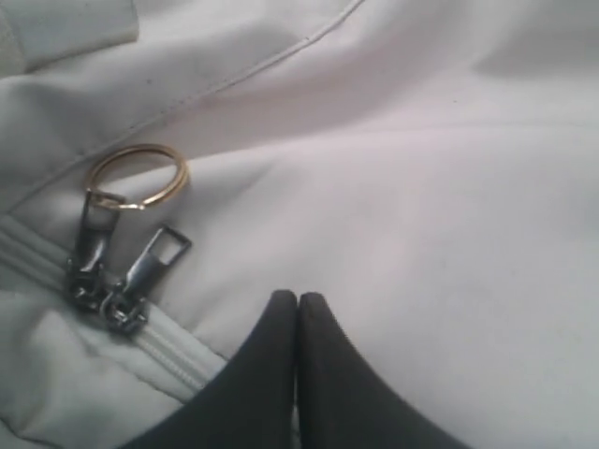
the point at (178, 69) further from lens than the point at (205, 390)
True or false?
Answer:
true
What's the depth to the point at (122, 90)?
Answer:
Estimated at 0.153 m.
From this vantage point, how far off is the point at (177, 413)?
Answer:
The depth is 0.066 m.
